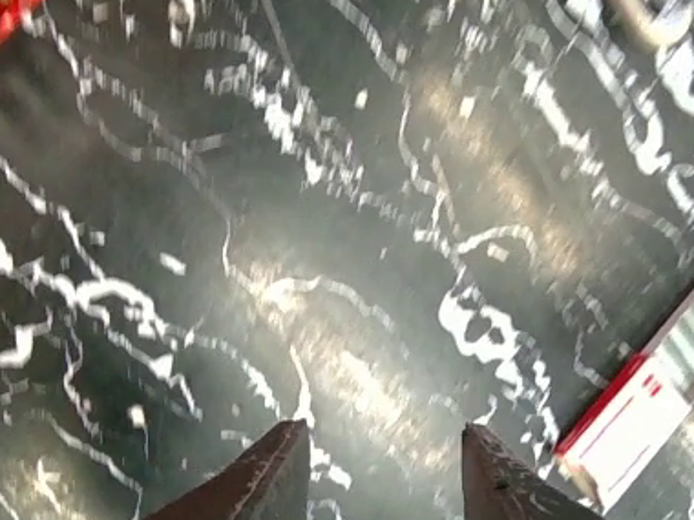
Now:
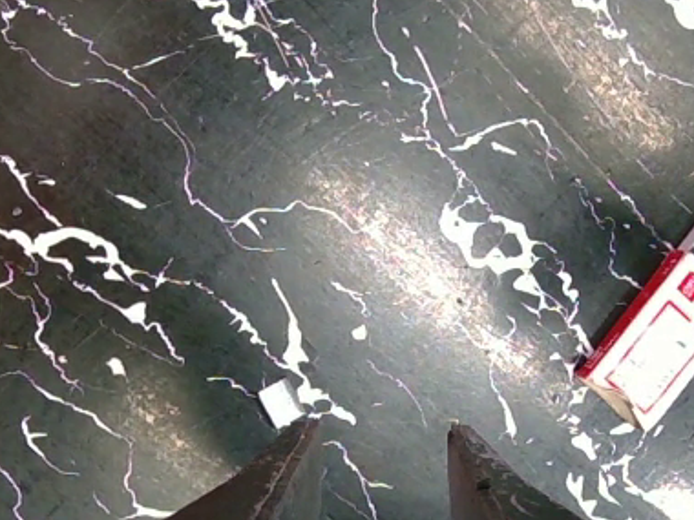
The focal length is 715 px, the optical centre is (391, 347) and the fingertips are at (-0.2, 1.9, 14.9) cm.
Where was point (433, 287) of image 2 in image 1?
[430, 366]
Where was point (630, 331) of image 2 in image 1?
[602, 417]
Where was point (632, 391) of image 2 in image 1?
[597, 471]
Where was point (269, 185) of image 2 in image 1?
[298, 261]
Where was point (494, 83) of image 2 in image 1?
[493, 197]
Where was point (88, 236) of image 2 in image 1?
[128, 290]
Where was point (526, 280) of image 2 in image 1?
[507, 368]
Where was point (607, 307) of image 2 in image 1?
[571, 399]
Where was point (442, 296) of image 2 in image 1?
[437, 375]
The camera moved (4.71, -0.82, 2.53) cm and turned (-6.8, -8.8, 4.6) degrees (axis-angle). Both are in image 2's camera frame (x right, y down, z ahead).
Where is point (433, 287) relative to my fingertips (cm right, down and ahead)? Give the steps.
Same point in image 1: (430, 366)
Lens distortion: small
Corrected for the turn = (430, 366) rotated by (6.8, 8.8, -4.6) degrees = (540, 273)
Parallax in x = 540 − 433 = 107 px
Pixels from centre = 540 − 391 = 149 px
Depth = (focal length × move right − pixels from centre × move ahead) ÷ parallax = (715 × 4.71 − 149 × 2.53) ÷ 107 = (3367.65 − 376.97) ÷ 107 = 2990.68 ÷ 107 = 28.0 cm
Right of the camera = (x − centre x) × depth ÷ focal length = (433 − 391) × 28.0 ÷ 715 = 1.6 cm
Down from the camera = (y − centre y) × depth ÷ focal length = (287 − 347) × 28.0 ÷ 715 = -2.3 cm
Offset = (right, down, depth) − fingertips = (1.6, -2.3, 28.0) − (-0.2, 1.9, 14.9) = (1.8, -4.2, 13.1) cm
Between the fingers? no
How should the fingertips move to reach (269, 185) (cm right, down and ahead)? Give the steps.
Same point in image 1: (298, 261)
Lens distortion: small
Corrected for the turn = (298, 261) rotated by (6.8, 8.8, -4.6) degrees = (397, 178)
Parallax in x = 397 − 269 = 128 px
Pixels from centre = 397 − 391 = 6 px
Depth = (focal length × move right − pixels from centre × move ahead) ÷ parallax = (715 × 4.71 − 6 × 2.53) ÷ 128 = (3367.65 − 15.18) ÷ 128 = 3352.47 ÷ 128 = 26.2 cm
Right of the camera = (x − centre x) × depth ÷ focal length = (269 − 391) × 26.2 ÷ 715 = -4.5 cm
Down from the camera = (y − centre y) × depth ÷ focal length = (185 − 347) × 26.2 ÷ 715 = -5.9 cm
Offset = (right, down, depth) − fingertips = (-4.5, -5.9, 26.2) − (-0.2, 1.9, 14.9) = (-4.3, -7.8, 11.3) cm
Between the fingers? no
